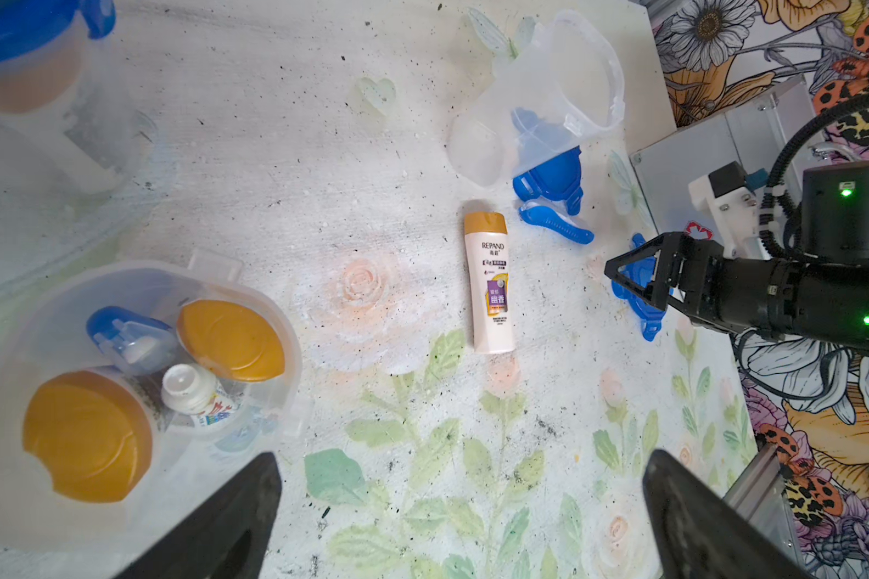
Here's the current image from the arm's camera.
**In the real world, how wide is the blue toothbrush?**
Roughly 21 millimetres

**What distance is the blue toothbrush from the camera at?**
Roughly 133 millimetres

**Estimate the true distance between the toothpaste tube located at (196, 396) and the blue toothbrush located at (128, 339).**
Roughly 32 millimetres

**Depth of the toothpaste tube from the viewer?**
Roughly 148 millimetres

